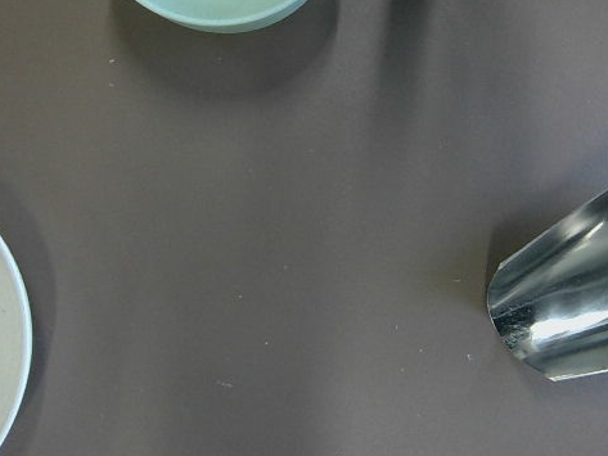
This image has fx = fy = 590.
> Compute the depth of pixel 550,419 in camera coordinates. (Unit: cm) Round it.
The camera is 33 centimeters from pixel 550,419.
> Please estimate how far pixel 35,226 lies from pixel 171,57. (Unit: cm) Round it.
13 centimeters
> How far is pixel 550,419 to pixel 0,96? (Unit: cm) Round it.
They're about 37 centimeters apart.
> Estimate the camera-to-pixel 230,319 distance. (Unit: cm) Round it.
35 centimeters from the camera.
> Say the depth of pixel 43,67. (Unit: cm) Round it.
Close to 36 centimeters.
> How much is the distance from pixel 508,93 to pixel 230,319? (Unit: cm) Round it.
Roughly 21 centimeters.
